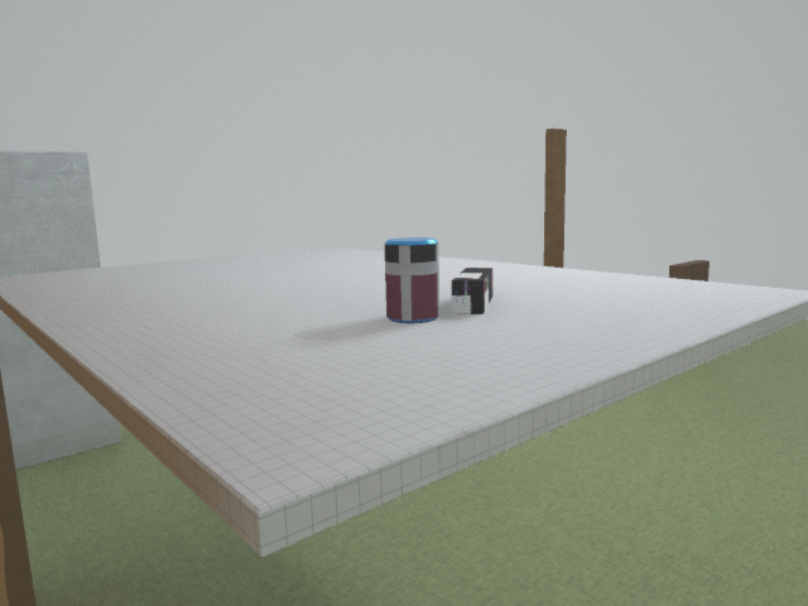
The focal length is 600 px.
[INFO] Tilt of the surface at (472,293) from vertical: 0 deg
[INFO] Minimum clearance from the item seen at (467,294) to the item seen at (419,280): 2.3 cm
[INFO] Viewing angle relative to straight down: 80 deg
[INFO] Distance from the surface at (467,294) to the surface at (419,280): 9.3 cm
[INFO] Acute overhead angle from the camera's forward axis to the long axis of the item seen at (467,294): 14 deg
